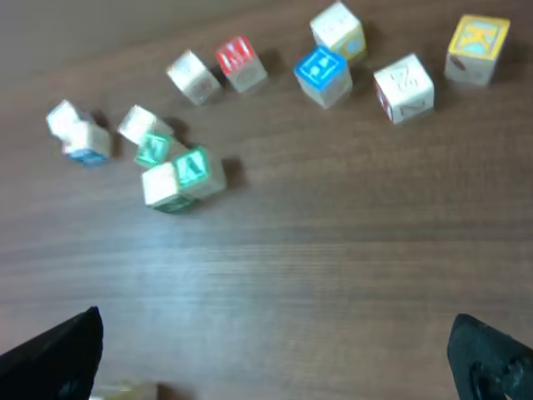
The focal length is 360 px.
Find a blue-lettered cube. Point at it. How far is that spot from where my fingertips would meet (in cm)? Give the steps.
Where the fingertips would meet: at (274, 331), depth ~ 9.5 cm
Blue-lettered cube: at (321, 71), depth ~ 27.3 cm
Forward = object depth - fingertip depth = 27.3 - 9.5 = 17.8 cm
Right of the fingertips ~ 3.5 cm
Down from the fingertips ~ -13.2 cm
Total distance = sqrt(forward**2 + right**2 + down**2) = sqrt(17.8**2 + 3.5**2 + (-13.2)**2) = 22.4 cm
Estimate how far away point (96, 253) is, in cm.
34.0
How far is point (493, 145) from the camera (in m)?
0.245
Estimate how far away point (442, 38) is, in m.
0.280
